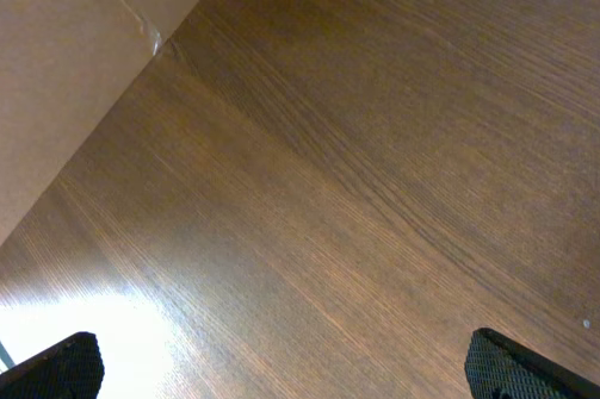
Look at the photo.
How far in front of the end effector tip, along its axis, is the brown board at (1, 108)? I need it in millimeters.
It's 309mm.
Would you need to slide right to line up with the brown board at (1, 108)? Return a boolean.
false
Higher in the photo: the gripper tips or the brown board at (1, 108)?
In the photo, the brown board at (1, 108) appears higher than the gripper tips.
